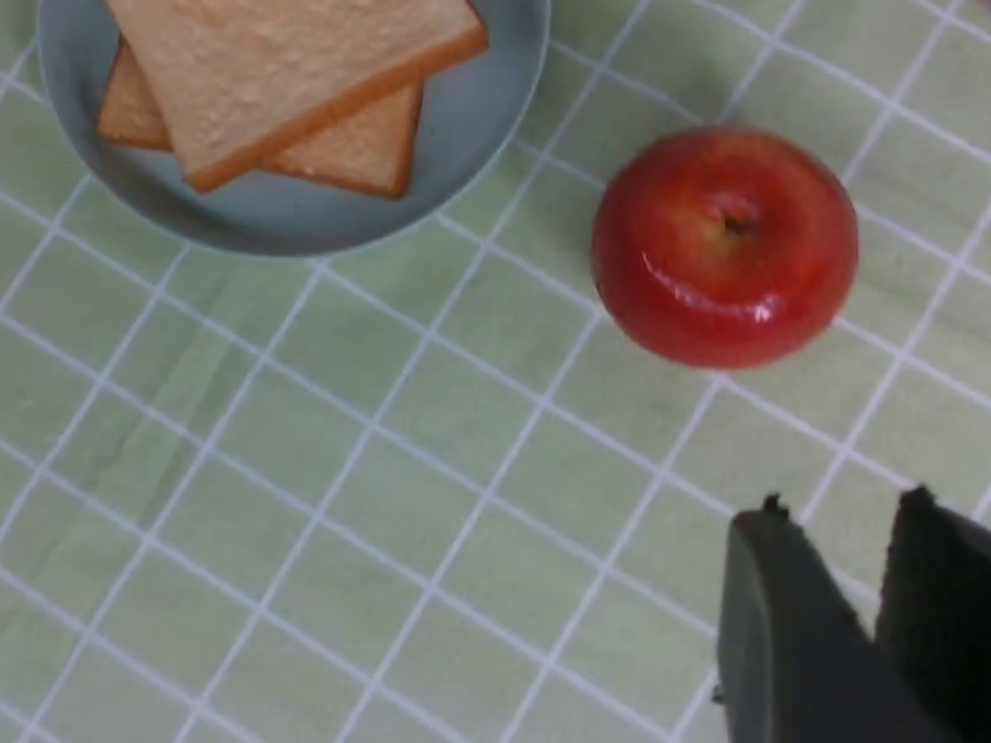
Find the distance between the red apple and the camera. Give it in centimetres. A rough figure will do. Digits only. 33
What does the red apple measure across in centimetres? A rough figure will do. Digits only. 8
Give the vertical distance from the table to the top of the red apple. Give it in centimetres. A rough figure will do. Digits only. 7
